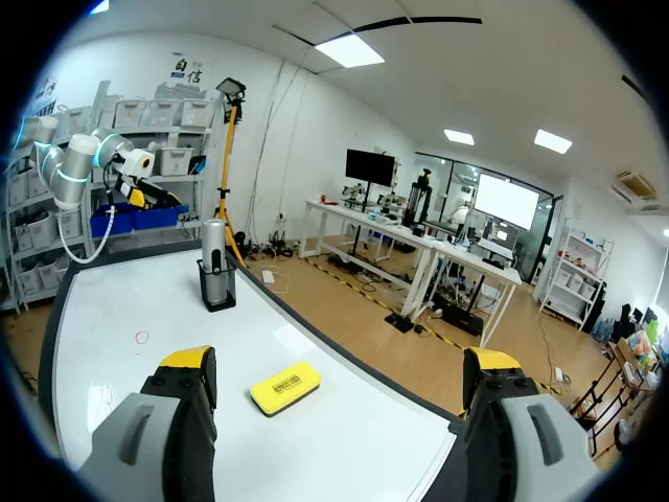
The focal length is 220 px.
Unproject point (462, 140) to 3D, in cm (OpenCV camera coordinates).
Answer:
(268.6, -252.4, 380.4)

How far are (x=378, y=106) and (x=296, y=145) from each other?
6.824 feet

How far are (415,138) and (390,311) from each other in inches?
196.01

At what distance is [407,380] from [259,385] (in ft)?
4.280

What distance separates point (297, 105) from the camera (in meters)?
2.531

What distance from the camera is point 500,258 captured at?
157.5 centimetres

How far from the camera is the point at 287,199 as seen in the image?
9.930 ft

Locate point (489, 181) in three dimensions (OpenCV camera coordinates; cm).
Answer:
(138.1, -68.6, 160.6)

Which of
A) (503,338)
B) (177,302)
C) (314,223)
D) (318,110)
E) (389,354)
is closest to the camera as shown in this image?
(177,302)

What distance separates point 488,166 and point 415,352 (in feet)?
17.255

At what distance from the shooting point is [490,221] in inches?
67.72

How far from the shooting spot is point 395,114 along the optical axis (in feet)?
12.363

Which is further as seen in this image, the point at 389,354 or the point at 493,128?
the point at 493,128

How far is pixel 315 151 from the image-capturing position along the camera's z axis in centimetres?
307.8

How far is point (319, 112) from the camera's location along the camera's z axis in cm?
285.0

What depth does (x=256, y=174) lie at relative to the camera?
2.522 meters

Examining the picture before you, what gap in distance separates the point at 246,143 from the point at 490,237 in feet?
9.438

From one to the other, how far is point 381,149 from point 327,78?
198.7 cm

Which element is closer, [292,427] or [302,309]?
[292,427]

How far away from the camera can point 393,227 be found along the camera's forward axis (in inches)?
78.91

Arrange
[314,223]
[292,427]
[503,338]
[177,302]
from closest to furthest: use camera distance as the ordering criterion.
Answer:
[292,427] < [177,302] < [503,338] < [314,223]

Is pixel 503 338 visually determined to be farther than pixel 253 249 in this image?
No

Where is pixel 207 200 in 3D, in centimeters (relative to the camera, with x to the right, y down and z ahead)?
(-146.8, -61.7, 207.4)
